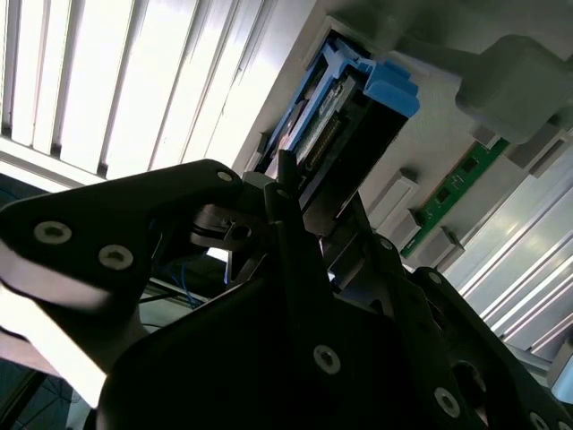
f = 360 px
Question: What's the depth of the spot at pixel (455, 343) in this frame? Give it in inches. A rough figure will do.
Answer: 4 in

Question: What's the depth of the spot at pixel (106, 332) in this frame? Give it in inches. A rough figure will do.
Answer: 3 in

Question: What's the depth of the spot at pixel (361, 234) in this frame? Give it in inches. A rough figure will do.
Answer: 5 in

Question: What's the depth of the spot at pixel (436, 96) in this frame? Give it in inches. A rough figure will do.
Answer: 10 in

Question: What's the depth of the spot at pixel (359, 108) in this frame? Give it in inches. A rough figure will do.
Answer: 5 in

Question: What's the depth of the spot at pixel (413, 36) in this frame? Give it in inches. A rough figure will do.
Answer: 9 in

